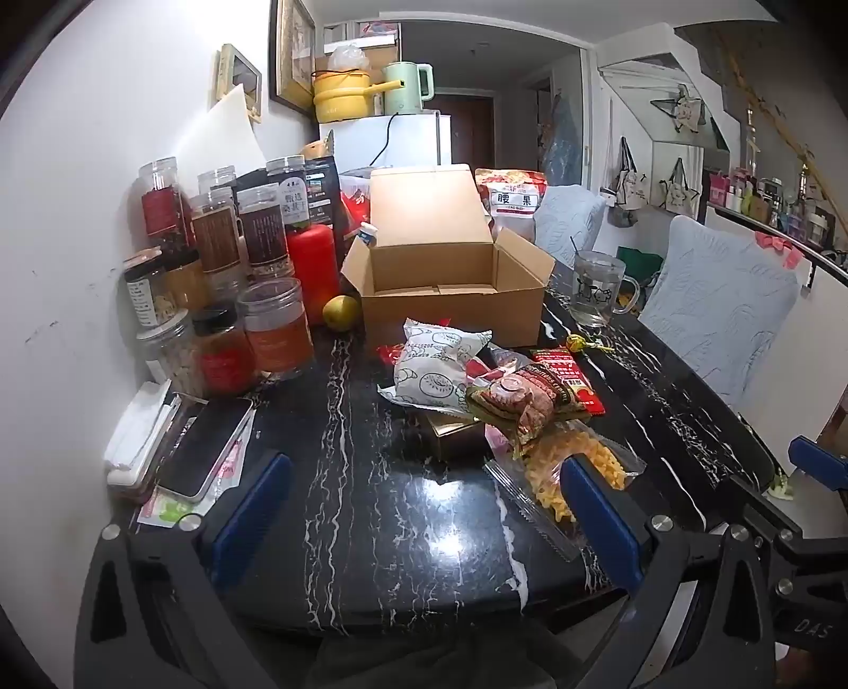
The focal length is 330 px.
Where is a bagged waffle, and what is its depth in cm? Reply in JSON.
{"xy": [548, 464], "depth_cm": 23.3}
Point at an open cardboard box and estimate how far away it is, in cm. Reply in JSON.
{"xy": [451, 296], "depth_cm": 38.0}
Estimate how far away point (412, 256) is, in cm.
58.6
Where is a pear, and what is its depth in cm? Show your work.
Location: (342, 313)
Opposite edges: (341, 295), (341, 332)
Apparent span = 332 - 295 = 37 px
Real span: about 5.5 cm
Distance from the camera = focal length * real span / apparent span = 330 * 5.5 / 37 = 49.1 cm
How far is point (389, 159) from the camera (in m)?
1.07
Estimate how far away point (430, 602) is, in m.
0.17
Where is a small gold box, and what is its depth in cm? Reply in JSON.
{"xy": [455, 434], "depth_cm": 26.3}
